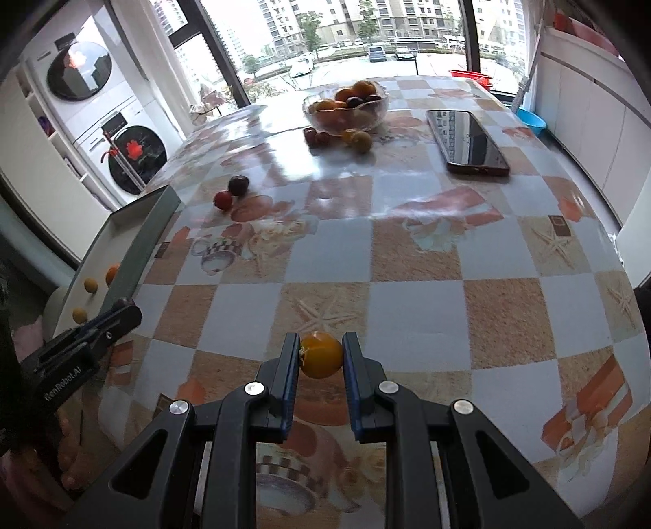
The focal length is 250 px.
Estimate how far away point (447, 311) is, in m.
0.144
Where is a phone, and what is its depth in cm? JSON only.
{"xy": [468, 149], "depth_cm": 21.3}
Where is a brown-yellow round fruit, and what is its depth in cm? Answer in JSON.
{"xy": [360, 140], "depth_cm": 24.7}
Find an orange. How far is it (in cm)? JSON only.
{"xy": [322, 353], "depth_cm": 10.1}
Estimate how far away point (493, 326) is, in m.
0.128
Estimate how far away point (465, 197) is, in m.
0.189
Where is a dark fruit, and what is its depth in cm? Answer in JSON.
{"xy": [238, 184], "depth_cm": 27.0}
